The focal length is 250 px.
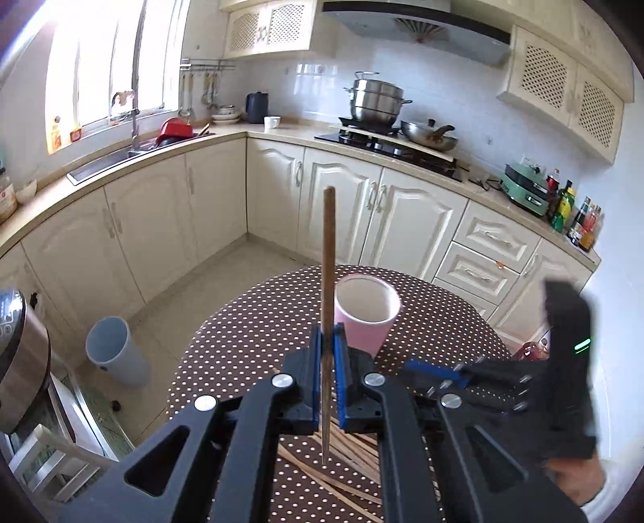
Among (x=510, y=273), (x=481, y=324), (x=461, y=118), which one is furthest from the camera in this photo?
(x=461, y=118)

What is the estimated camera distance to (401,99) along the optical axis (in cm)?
103.5

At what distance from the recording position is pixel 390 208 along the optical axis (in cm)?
111.4

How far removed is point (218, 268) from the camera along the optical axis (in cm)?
145.9

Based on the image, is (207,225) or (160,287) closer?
(160,287)

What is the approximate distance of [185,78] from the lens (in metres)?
1.118

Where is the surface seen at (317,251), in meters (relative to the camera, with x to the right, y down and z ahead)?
(-0.038, -0.102, 1.479)

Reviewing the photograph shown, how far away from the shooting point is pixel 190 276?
1313 millimetres

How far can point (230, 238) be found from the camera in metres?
1.537

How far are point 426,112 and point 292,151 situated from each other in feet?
2.846

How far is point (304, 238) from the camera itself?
147.8 cm

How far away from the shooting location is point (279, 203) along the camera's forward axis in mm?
1423

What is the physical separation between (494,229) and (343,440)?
1054 millimetres

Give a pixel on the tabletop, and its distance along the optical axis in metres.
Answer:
(241, 350), 0.331 metres

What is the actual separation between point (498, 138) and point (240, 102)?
1952 millimetres

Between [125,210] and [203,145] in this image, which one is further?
[203,145]

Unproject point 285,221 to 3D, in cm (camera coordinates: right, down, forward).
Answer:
(-23.5, -28.8, 147.7)

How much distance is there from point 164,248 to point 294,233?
77.3 cm
